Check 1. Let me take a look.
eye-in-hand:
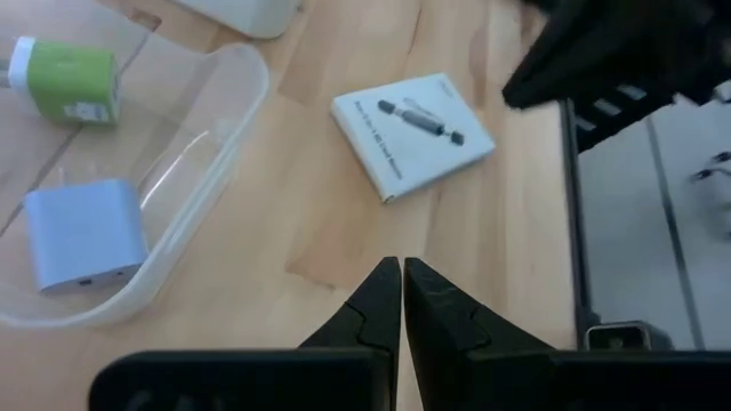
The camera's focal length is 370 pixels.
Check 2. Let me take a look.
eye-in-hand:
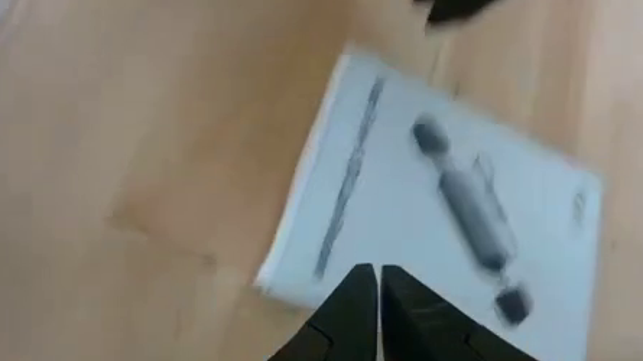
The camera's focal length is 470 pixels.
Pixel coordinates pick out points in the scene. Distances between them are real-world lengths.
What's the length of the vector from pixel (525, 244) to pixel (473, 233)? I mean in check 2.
I get 2.5 cm.
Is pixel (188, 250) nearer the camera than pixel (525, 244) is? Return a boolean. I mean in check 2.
true
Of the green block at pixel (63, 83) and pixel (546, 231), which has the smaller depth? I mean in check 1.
The nearer one is the green block at pixel (63, 83).
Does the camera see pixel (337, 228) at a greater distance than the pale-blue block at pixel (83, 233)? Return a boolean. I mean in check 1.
true
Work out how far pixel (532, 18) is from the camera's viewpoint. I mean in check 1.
Approximately 45.5 cm.
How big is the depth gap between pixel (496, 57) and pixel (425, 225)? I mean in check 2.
By about 4.3 cm.
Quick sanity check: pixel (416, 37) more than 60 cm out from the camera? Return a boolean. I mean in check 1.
false
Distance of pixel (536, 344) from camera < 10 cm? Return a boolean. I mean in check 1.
true
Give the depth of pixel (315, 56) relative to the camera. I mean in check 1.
About 29.4 cm from the camera.
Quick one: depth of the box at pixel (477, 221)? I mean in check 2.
Around 17.5 cm.
